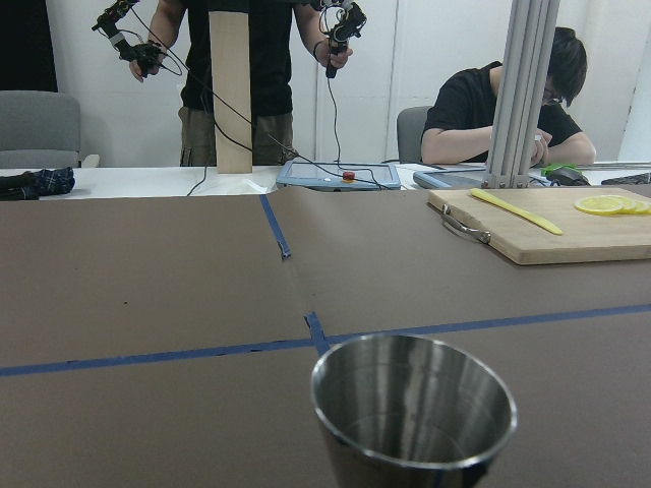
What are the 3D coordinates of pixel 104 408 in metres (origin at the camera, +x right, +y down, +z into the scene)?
(-0.127, 0.093, 0.271)

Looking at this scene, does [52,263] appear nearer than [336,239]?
Yes

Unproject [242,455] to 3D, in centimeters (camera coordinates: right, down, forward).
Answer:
(-4.3, 10.7, 24.2)

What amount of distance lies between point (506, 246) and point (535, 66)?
35.4cm

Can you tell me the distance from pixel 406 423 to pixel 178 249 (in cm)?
40.1

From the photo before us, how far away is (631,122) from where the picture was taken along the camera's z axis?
2289 millimetres

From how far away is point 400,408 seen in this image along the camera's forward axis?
14.0cm

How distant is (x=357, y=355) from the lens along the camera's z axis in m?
0.134

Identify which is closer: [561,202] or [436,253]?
[436,253]

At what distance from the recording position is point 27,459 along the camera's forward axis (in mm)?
235

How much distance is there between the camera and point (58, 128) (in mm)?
2070

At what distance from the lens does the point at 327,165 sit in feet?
4.171

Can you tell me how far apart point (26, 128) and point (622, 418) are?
2364 millimetres

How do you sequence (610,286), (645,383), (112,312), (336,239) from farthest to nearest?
(336,239) > (610,286) > (112,312) > (645,383)

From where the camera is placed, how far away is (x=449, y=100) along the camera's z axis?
4.983 feet

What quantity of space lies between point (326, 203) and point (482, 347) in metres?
0.369

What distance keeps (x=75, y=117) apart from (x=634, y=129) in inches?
103.31

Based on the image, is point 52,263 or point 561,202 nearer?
point 52,263

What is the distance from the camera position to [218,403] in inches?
10.94

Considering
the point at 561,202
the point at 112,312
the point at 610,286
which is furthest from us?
the point at 561,202

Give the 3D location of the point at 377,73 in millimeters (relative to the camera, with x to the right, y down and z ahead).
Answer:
(283, -947, 2586)

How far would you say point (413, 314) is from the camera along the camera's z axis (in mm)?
385

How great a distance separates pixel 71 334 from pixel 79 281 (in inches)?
3.68
